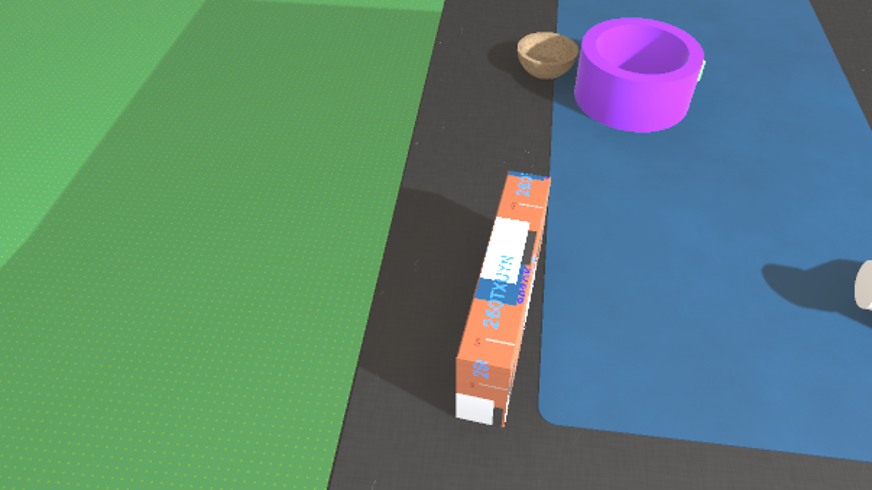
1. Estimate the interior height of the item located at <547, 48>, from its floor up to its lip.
~1.9 cm.
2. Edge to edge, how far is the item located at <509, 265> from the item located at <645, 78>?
~14.8 cm.
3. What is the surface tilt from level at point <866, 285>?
~90°.
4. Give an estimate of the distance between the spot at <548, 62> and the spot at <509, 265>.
~27.4 cm.
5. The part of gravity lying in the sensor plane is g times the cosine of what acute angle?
~48°.
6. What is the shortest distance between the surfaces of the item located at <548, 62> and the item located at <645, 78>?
~0.7 cm.
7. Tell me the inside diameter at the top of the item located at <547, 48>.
~4.6 cm.
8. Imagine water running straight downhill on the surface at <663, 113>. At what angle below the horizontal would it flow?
~90°.
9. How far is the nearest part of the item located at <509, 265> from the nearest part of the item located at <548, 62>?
~18.9 cm.
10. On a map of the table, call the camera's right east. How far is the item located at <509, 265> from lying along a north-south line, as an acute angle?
~16°.
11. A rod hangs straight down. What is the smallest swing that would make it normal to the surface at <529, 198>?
~0°.
